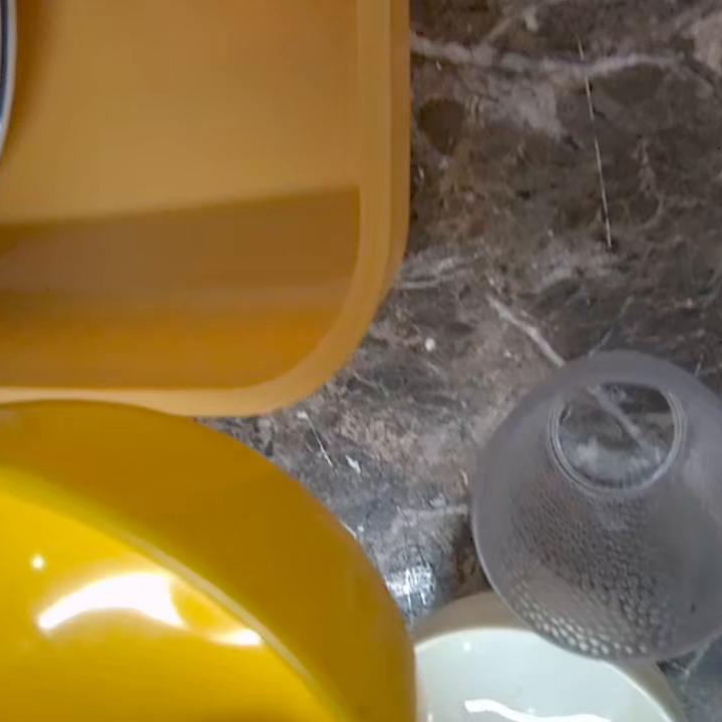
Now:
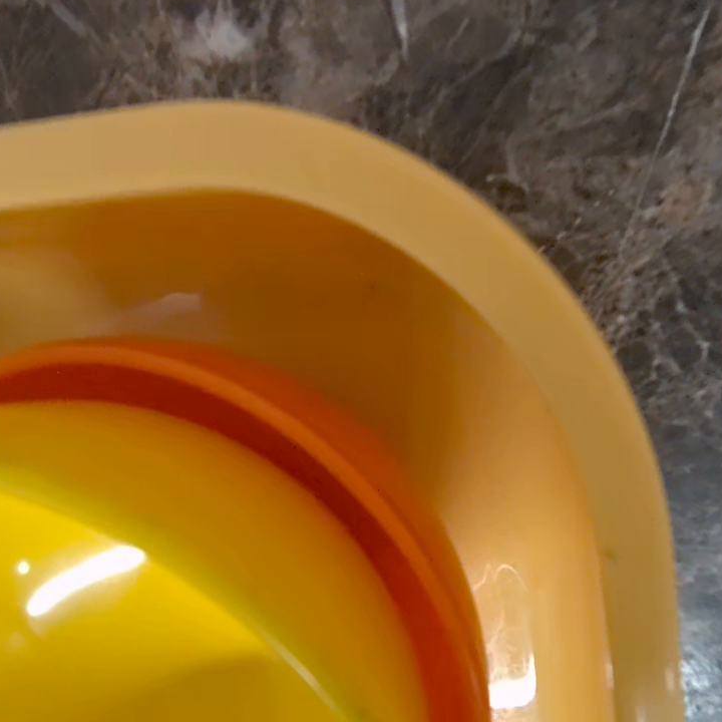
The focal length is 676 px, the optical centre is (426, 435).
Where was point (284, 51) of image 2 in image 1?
out of view
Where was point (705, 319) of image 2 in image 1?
out of view
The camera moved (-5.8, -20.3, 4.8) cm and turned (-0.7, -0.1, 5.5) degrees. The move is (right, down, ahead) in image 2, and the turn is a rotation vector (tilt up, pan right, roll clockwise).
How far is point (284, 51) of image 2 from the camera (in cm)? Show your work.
In image 1: out of view, so can't triangulate
Depth by eye ≈ 13.5 cm
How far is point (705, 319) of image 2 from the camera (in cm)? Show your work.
In image 1: out of view, so can't triangulate
Depth by eye ≈ 13.2 cm
